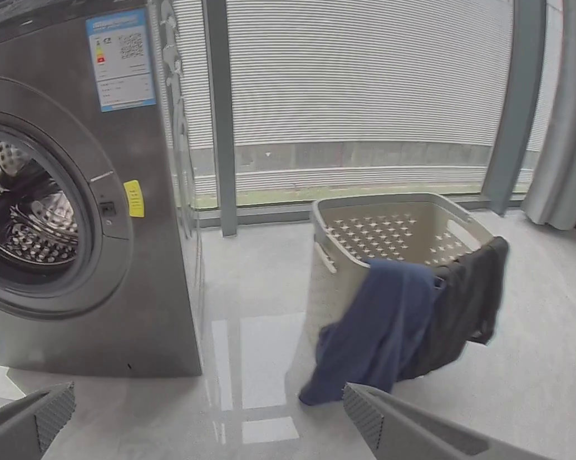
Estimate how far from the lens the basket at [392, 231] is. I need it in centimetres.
About 76.1 cm
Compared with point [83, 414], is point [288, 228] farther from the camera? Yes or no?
Yes
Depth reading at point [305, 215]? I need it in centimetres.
About 126.9 cm
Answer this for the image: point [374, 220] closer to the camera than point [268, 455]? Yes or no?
No
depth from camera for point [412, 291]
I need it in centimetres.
About 46.6 cm
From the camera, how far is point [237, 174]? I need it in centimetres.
About 117.9 cm
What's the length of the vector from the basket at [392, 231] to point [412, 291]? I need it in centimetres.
About 31.6 cm
